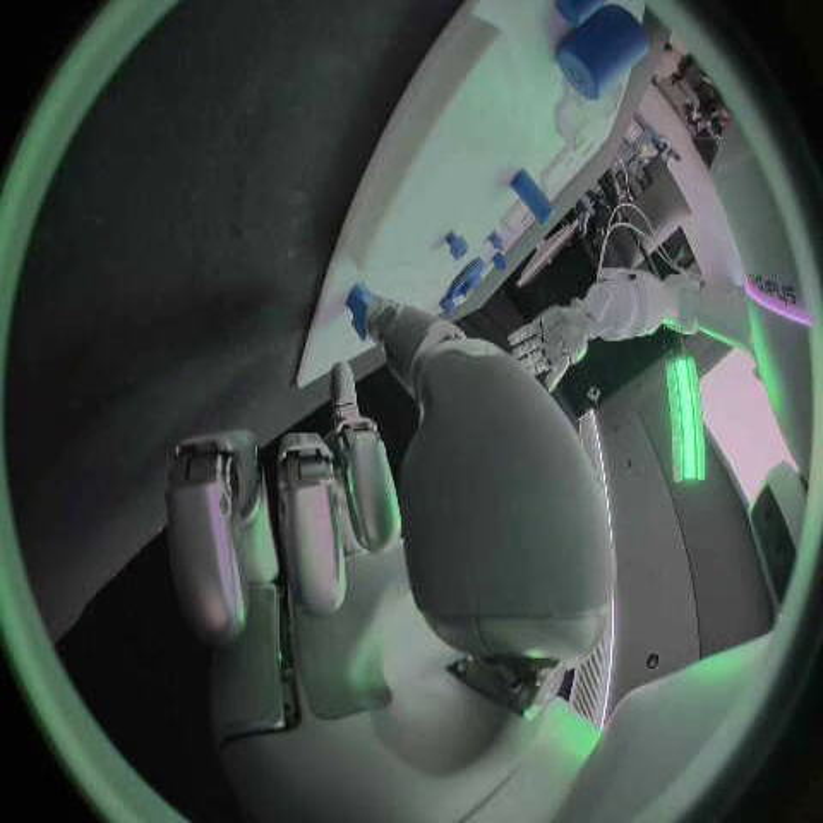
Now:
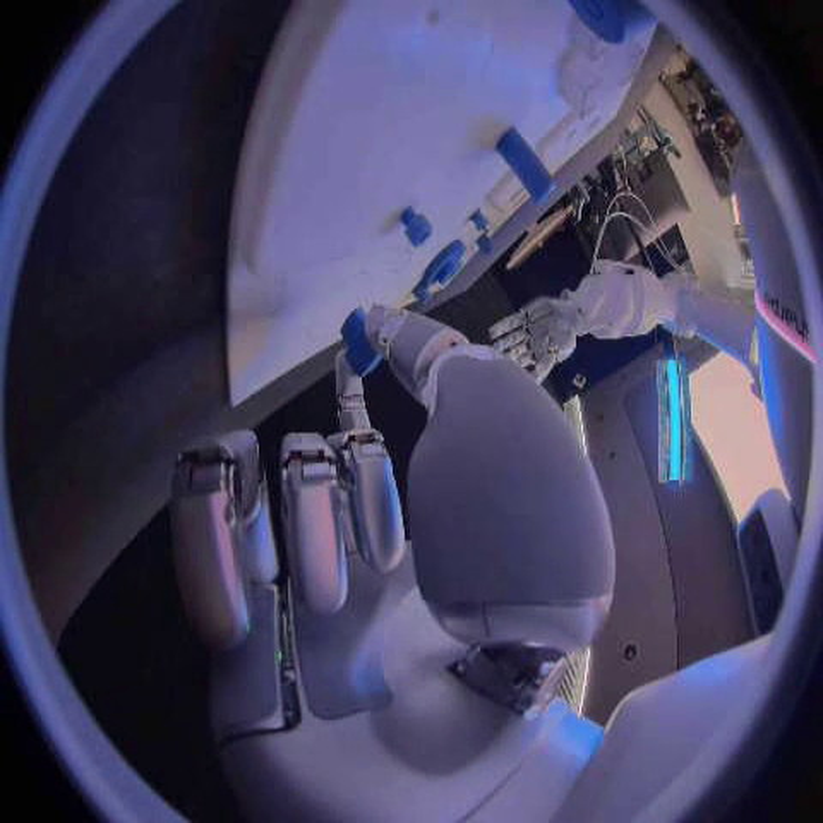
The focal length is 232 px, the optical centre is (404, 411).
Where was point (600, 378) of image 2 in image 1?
[615, 389]
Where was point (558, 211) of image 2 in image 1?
[564, 227]
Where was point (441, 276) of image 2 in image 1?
[464, 290]
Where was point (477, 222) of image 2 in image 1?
[494, 241]
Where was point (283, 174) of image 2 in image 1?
[394, 203]
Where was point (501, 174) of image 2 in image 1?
[512, 202]
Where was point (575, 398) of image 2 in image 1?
[590, 412]
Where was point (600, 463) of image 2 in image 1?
[616, 472]
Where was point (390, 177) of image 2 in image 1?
[443, 210]
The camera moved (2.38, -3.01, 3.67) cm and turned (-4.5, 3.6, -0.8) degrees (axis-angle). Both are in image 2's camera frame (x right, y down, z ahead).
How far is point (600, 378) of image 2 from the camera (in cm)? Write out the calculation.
In image 1: (615, 389)
Lens distortion: too large to triangulate
Depth by eye ≈ 227.1 cm
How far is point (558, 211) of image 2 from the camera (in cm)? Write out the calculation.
In image 1: (564, 227)
Lens distortion: too large to triangulate
Depth by eye ≈ 105.7 cm
